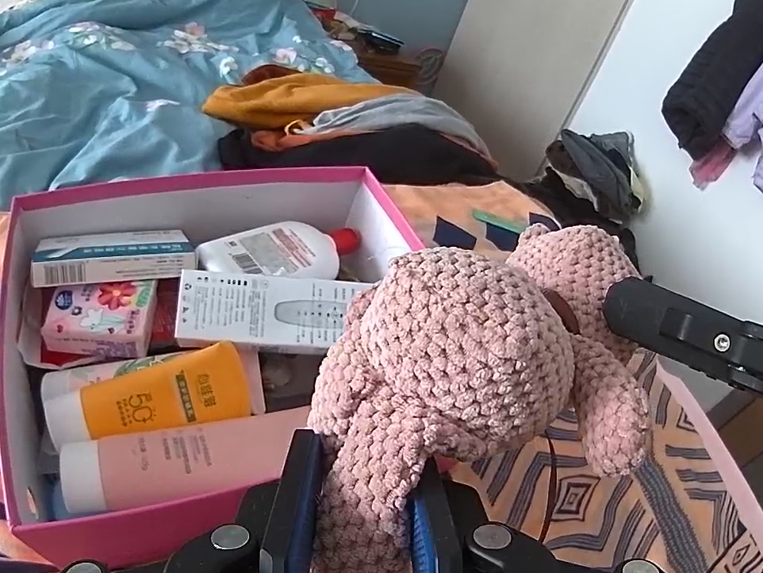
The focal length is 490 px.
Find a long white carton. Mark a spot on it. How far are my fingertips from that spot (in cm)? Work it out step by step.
Where the fingertips would meet: pixel (363, 448), depth ≈ 13.1 cm
Long white carton: pixel (267, 311), depth ≈ 30.3 cm
Forward = object depth − fingertip depth = 30.3 − 13.1 = 17.2 cm
Right of the fingertips ≈ -6.1 cm
Down from the fingertips ≈ -4.1 cm
Total distance = √(forward² + right² + down²) = √(17.2² + (-6.1)² + (-4.1)²) = 18.7 cm
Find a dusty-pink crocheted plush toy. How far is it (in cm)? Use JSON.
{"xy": [442, 365], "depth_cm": 9.9}
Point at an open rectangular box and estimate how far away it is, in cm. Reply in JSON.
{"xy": [109, 536], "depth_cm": 19.4}
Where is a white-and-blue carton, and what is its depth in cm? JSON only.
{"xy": [113, 258], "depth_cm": 29.3}
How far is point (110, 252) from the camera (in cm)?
29.7
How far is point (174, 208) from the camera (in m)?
0.354
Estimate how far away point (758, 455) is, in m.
1.169
